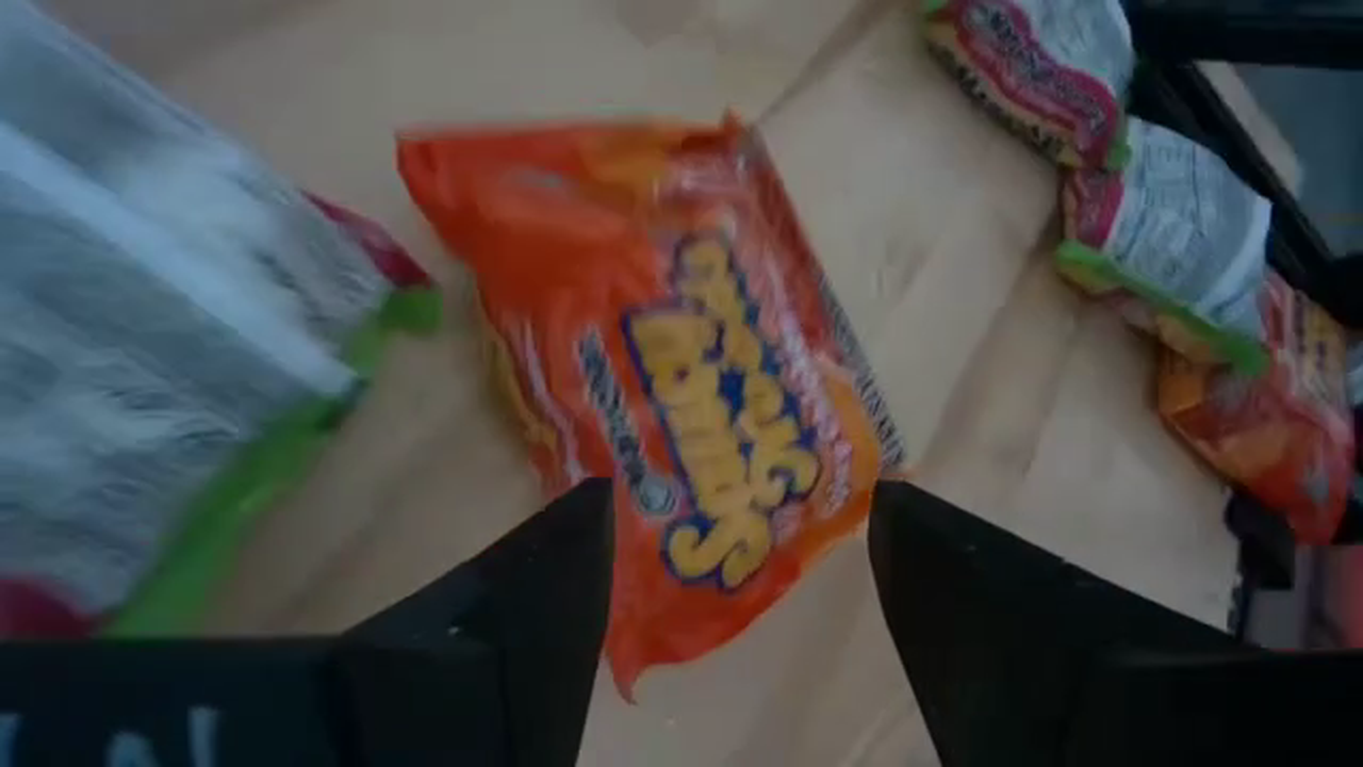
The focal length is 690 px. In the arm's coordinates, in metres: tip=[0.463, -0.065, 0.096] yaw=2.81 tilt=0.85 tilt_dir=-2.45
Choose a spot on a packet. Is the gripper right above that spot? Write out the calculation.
Packet: at (688, 386)
Where the gripper would land: (540, 566)
Error right in the image ≈ 0.019 m
Error up in the image ≈ 0.040 m
Image right, in the arm's axes = (cos(yaw), sin(yaw)) = (cos(2.81), sin(2.81)) = (-0.946, 0.326)
Image up, in the arm's axes = (-sin(yaw), cos(yaw)) = (-0.326, -0.946)
Move = error right × image right + error up × image up = 0.019 × (-0.946, 0.326) + 0.040 × (-0.326, -0.946) = (-0.031, -0.032) m
New position = tip + move = (0.463, -0.065) + (-0.031, -0.032) = (0.432, -0.097) m
Distance to move = √((-0.031)² + (-0.032)²) = 0.045 m
Lined up (within 0.02 m)? 0.045 ≥ 0.02, so no
